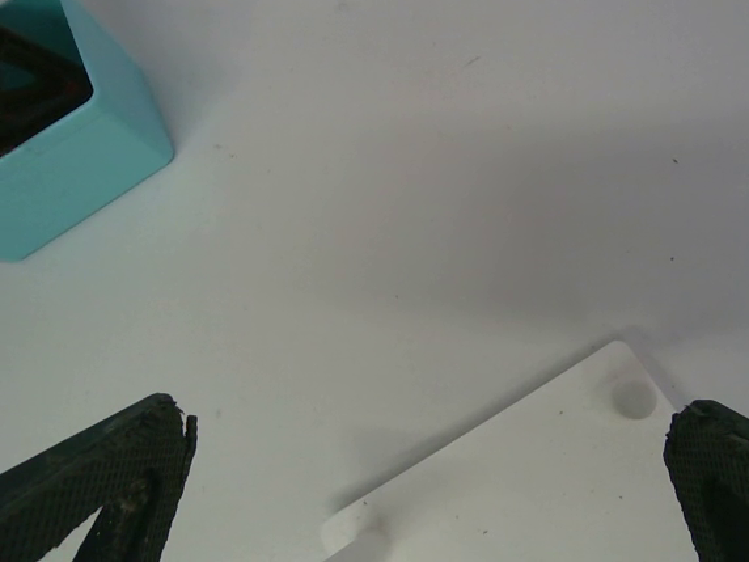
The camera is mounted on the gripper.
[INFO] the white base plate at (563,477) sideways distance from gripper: right by 2 inches
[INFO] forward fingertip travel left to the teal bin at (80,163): 8 inches
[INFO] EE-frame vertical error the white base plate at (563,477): down by 4 inches
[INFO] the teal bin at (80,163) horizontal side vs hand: left
